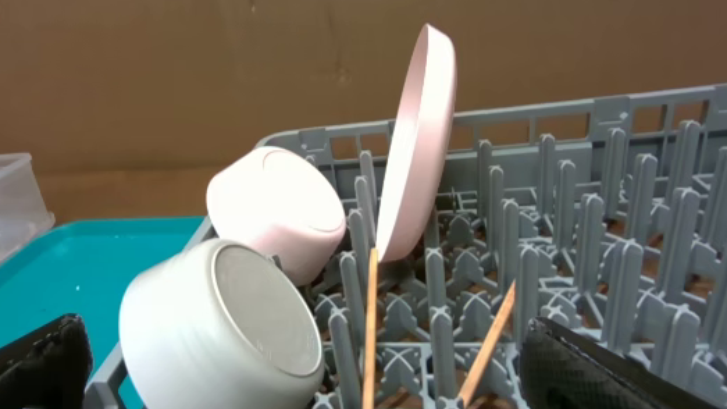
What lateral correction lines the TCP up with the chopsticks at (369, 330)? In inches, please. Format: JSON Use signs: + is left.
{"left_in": -1.6}

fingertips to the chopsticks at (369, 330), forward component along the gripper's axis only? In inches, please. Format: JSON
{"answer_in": 5.7}

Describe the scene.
A grey dish rack with rows of upright prongs holds a white cup or bowl, a pink one, a pink plate standing on edge and two thin wooden sticks. A teal surface or tray and part of a clear container are on the left, with a plain brown background behind. Dark gripper fingers show at the lower left and right.

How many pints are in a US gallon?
There are 8 pints in a US gallon.

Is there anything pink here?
Yes, there are pink dishes in the rack.

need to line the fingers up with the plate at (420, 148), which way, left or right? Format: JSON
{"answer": "right"}

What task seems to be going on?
Loading or unloading a dish rack

